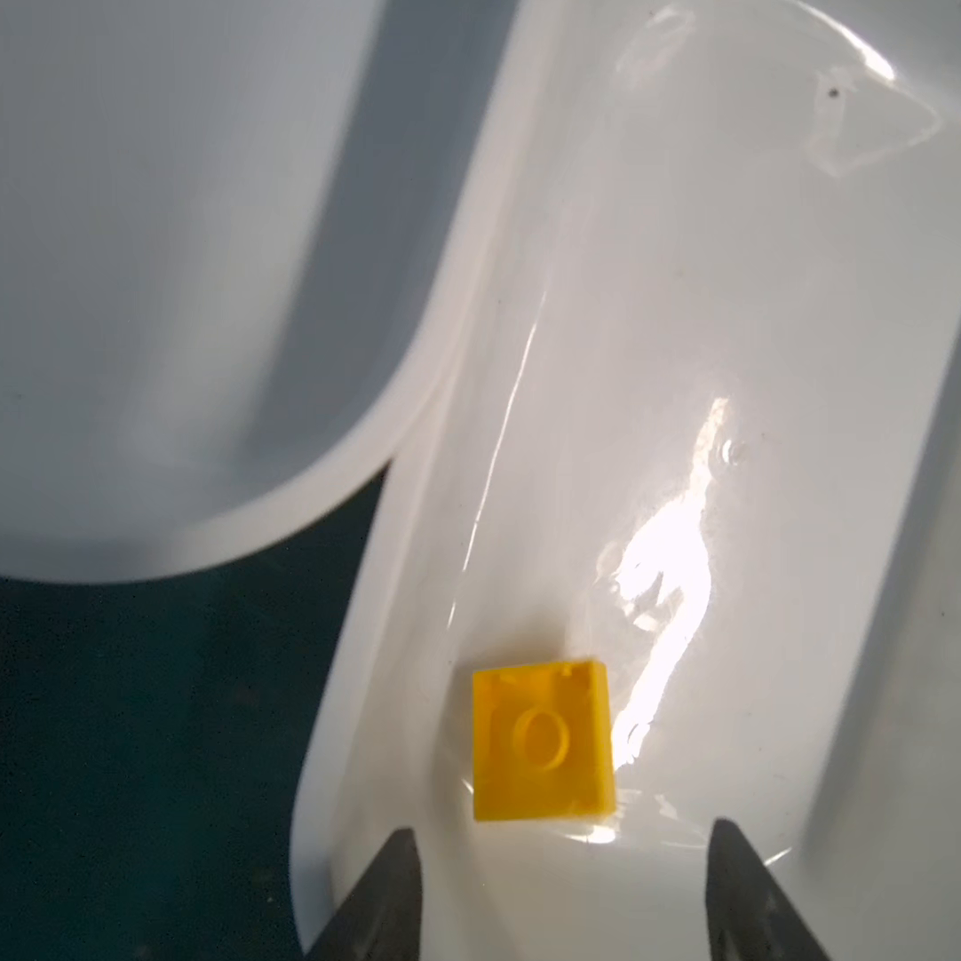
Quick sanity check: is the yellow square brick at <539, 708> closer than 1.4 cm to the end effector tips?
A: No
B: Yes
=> A
